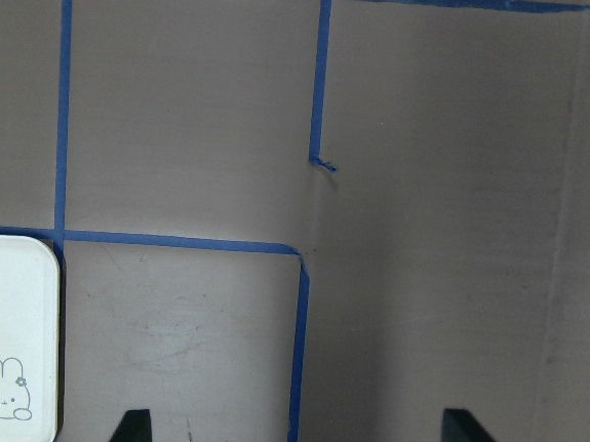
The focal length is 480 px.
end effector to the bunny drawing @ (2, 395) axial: 30.1 centimeters
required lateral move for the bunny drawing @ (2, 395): Left
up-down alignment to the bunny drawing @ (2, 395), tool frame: Down by 12.5 centimeters
